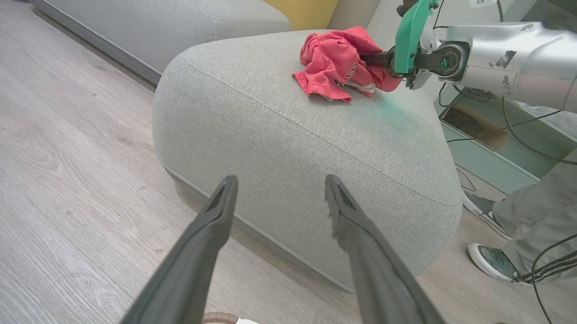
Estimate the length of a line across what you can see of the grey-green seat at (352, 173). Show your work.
Actual span ≈ 51.9 cm
Opposite edges: (166, 68), (454, 231)
Span in the image = √((454 - 166)² + (231 - 68)²) = 331 px
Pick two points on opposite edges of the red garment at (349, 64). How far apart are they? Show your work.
Actual span ≈ 15.0 cm
Opposite edges: (294, 73), (383, 59)
Span in the image = √((383 - 294)² + (73 - 59)²) = 90 px
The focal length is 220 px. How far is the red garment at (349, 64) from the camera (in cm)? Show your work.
Depth = focal length × actual span / span in the image = 220 × 15.0 / 90 = 36.7 cm
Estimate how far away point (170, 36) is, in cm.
63.1
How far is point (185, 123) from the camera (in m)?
0.365
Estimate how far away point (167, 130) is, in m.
0.392
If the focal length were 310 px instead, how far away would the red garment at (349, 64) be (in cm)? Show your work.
Depth = focal length × actual span / span in the image = 310 × 15.0 / 90 = 51.7 cm
